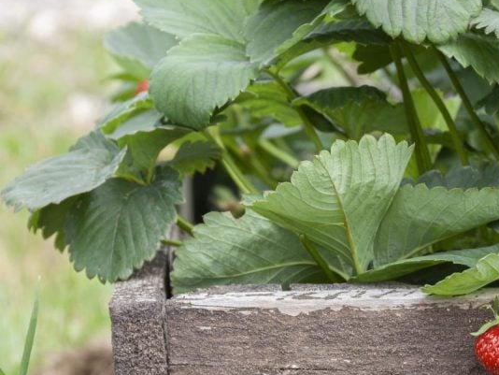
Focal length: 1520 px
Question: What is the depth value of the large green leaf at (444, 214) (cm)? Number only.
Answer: 66.7

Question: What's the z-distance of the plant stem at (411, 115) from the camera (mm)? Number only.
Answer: 753

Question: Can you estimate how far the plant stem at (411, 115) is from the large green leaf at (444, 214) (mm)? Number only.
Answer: 100

